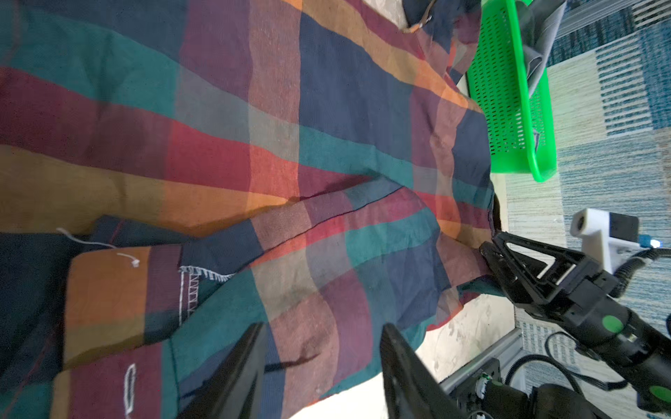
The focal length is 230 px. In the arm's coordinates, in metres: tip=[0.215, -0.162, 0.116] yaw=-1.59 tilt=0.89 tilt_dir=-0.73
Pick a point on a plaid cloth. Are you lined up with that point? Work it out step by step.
Plaid cloth: at (357, 264)
Where the gripper would land if lowered vertically: (246, 302)
Offset right in the image ≈ 0.111 m
Offset up in the image ≈ 0.017 m
Image right, in the arm's axes = (cos(yaw), sin(yaw)) = (cos(-1.59), sin(-1.59)) = (-0.019, -1.000)
Image up, in the arm's axes = (-sin(yaw), cos(yaw)) = (1.000, -0.019)
Move = offset right × image right + offset up × image up = 0.111 × (-0.019, -1.000) + 0.017 × (1.000, -0.019) = (0.015, -0.111) m
New position = tip + move = (0.215, -0.162) + (0.015, -0.111) = (0.230, -0.273) m
Distance to move = √(0.015² + (-0.111)²) = 0.112 m
Lined up (within 0.02 m)? 0.112 ≥ 0.02, so no
